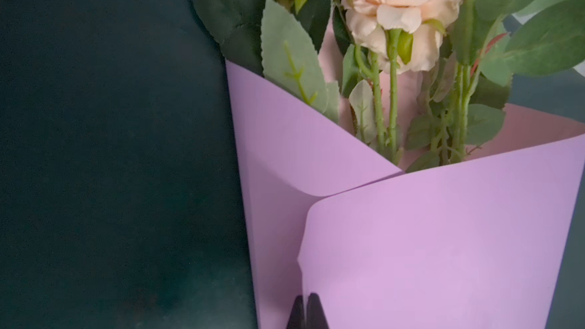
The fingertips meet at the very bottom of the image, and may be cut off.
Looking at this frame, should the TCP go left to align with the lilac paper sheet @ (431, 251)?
no
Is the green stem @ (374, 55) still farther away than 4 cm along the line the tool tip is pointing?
yes
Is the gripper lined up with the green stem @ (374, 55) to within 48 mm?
no
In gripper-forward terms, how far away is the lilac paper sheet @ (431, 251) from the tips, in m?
0.036
